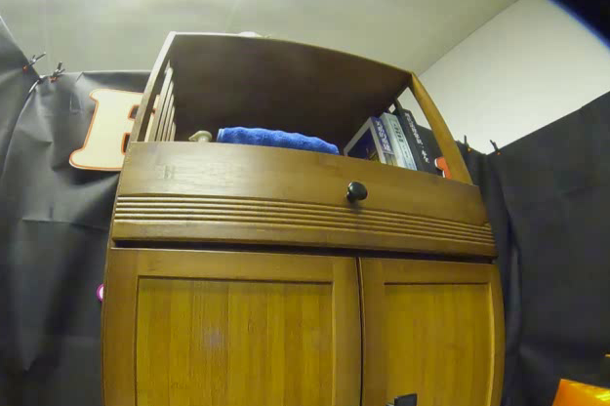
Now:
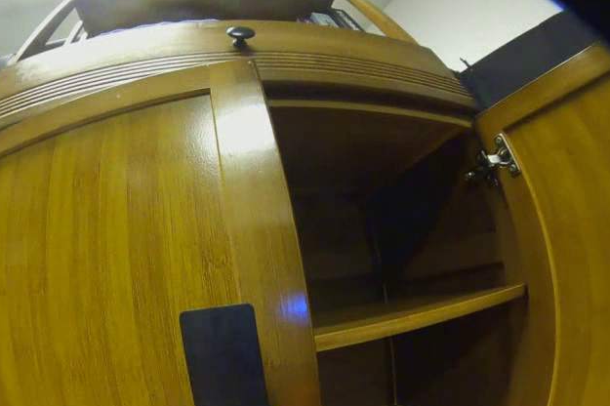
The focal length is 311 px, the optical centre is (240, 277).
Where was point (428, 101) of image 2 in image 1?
[467, 255]
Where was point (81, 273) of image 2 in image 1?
[243, 381]
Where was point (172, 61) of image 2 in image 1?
[300, 210]
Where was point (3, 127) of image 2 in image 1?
[162, 243]
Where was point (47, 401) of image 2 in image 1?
out of view
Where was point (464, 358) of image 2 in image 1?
out of view
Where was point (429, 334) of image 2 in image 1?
hidden
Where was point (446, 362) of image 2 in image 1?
out of view
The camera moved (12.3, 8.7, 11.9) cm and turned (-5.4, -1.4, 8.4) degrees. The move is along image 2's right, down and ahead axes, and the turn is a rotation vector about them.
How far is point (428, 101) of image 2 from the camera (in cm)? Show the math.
Match in image 1: (467, 255)
Lens distortion: too large to triangulate
Depth: about 22.4 cm
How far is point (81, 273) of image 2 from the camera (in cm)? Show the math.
Match in image 1: (243, 381)
Lens distortion: too large to triangulate
Depth: about 17.5 cm
